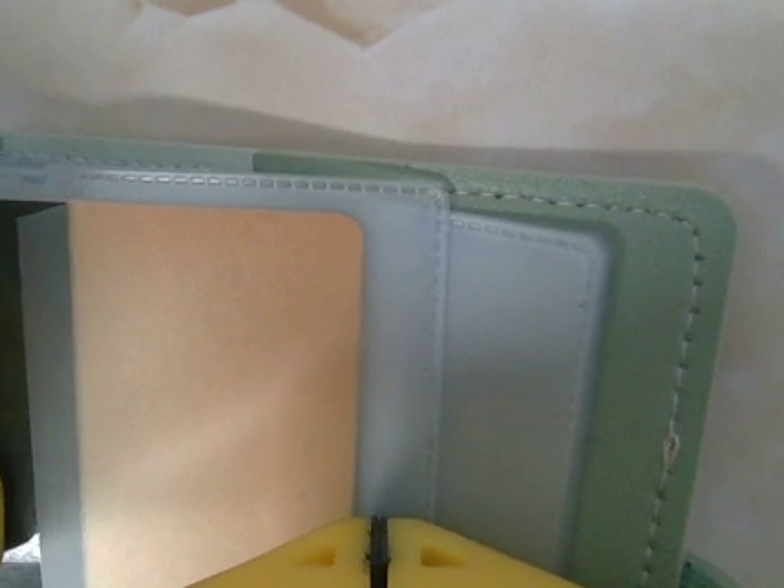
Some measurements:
The estimated depth of the tan card from the camera is 0.094 m.
On the wrist cam picture, the tan card is away from where the fingers aim, vertically, by 0.019 m up.
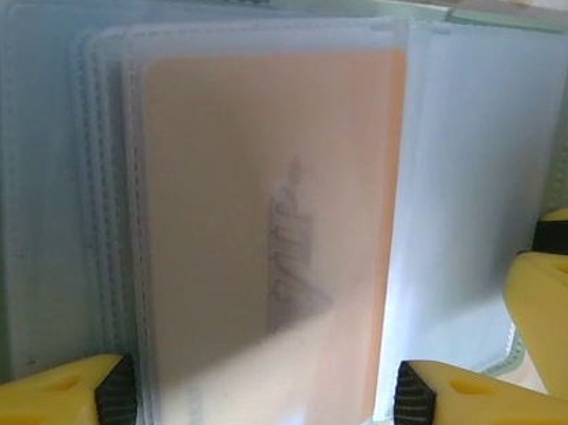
The estimated depth of the tan card seen at (272,239) from the camera is 0.098 m.
On the wrist cam picture, the tan card seen at (272,239) is away from where the fingers aim, vertically, by 0.021 m up.
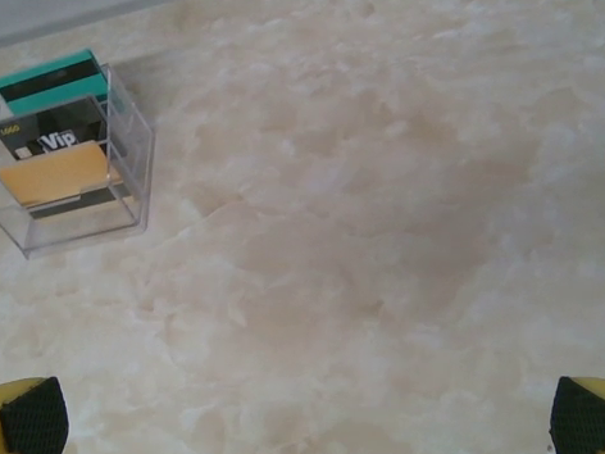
The estimated depth of the credit cards seen at (57,135) from the camera is 0.381 m.
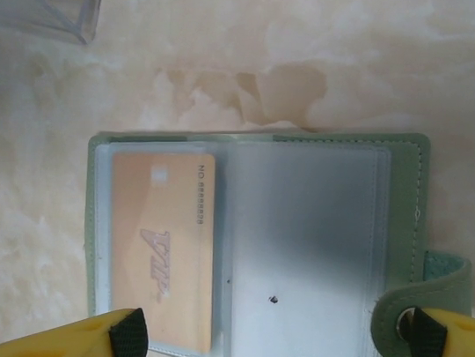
The estimated depth of the empty pocket seen at (303,245) from the camera is 0.133 m.
